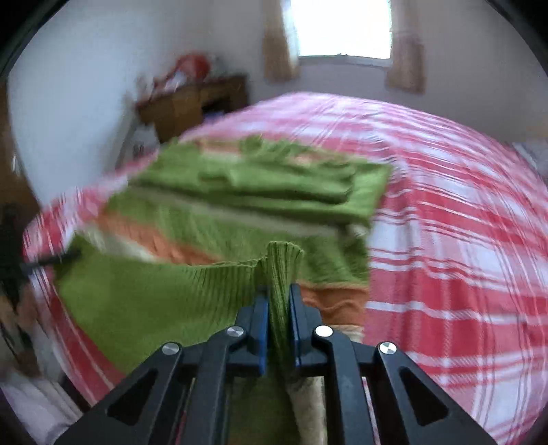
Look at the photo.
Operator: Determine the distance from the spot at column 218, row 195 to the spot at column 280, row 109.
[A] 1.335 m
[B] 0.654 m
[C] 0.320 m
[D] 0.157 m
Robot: B
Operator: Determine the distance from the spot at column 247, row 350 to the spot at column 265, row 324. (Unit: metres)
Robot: 0.015 m
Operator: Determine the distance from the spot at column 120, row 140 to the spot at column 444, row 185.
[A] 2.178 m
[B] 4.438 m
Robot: A
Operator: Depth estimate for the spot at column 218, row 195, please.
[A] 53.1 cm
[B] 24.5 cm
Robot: B
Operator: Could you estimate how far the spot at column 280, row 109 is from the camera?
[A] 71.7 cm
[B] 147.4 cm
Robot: A
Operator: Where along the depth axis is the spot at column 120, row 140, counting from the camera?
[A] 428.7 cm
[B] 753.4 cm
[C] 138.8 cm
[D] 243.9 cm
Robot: C
